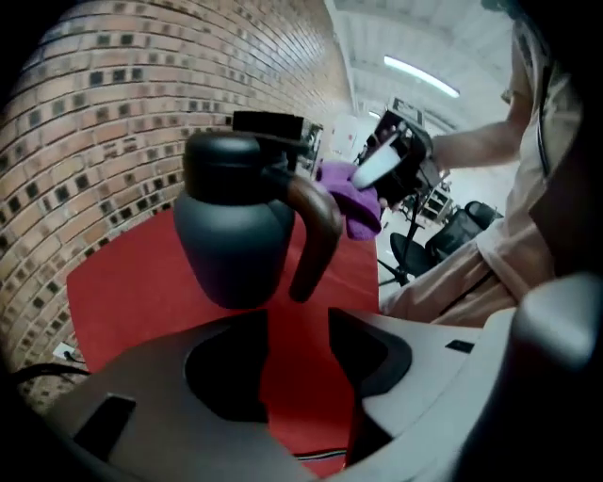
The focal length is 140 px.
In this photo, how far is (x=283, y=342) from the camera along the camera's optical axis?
17.4 centimetres

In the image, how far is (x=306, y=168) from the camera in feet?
2.647

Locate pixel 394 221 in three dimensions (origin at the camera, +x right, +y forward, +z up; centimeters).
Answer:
(220.4, 284.2, 30.9)

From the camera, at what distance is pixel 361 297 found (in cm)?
25.8

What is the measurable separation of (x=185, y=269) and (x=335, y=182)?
28.6cm

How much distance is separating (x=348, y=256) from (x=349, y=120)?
1640 mm

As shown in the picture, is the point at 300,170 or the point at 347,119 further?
the point at 347,119

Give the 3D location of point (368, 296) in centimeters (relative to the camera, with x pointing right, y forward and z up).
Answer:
(15.0, 26.4, -12.7)

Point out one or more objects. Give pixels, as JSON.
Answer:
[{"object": "kettle", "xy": [235, 231]}]

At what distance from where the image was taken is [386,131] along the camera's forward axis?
171 millimetres

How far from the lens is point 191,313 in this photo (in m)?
0.167

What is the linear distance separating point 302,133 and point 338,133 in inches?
45.23

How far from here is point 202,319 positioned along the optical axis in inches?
6.52

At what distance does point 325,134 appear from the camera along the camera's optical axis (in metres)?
2.246

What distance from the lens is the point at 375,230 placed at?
0.165 meters

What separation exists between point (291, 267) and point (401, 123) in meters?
0.309

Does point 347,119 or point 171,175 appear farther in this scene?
point 347,119

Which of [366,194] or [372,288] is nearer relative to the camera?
[366,194]
